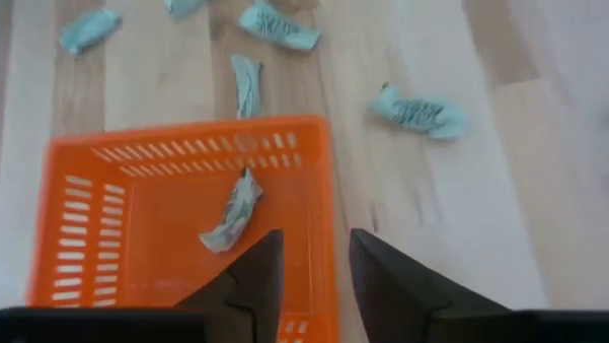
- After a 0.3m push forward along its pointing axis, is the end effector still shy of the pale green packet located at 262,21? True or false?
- false
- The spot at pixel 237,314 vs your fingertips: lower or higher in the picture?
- The spot at pixel 237,314 is lower in the picture.
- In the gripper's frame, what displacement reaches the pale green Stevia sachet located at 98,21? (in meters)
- It's 0.157m left, 0.086m up and 0.188m forward.
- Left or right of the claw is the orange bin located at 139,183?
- Left, that's it.
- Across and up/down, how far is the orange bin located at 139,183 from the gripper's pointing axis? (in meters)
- It's 0.110m left and 0.021m down in the gripper's frame.
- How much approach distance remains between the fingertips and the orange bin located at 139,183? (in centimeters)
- Roughly 11.2cm.
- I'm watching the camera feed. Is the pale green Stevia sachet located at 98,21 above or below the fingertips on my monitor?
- The pale green Stevia sachet located at 98,21 appears above the fingertips in the frame.
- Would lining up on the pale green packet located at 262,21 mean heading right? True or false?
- false
